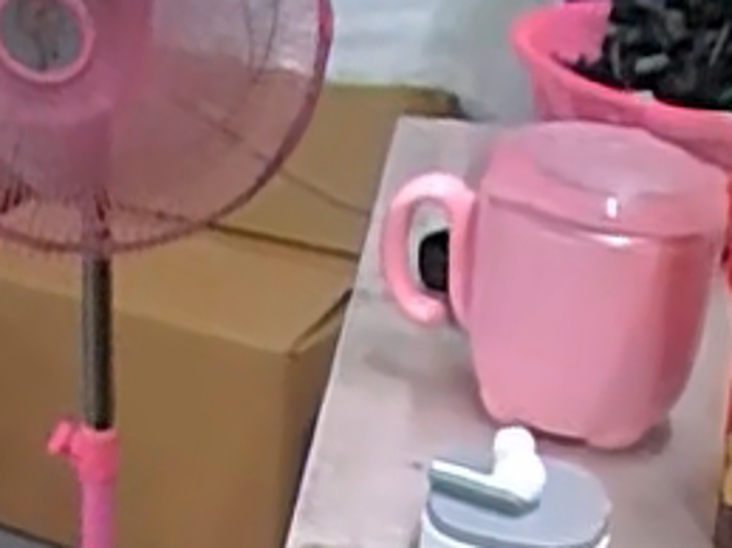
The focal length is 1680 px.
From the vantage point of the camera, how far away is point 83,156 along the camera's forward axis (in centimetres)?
107.0

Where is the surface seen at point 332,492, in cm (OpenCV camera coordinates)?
(-1.1, 7.1, 54.2)

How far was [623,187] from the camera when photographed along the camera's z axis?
0.540m

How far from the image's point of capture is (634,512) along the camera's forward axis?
54.1cm

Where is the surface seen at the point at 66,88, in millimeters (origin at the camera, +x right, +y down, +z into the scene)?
(-186, -115, 1041)

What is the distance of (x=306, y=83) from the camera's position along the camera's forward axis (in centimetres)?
111.1

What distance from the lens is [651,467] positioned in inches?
21.63

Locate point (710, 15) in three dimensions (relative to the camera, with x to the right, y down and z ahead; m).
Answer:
(0.147, -0.110, 0.733)

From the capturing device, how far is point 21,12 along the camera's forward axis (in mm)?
1037

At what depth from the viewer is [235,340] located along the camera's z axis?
1579mm

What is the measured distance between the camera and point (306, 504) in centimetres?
52.4

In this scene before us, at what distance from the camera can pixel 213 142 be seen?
122.6 centimetres
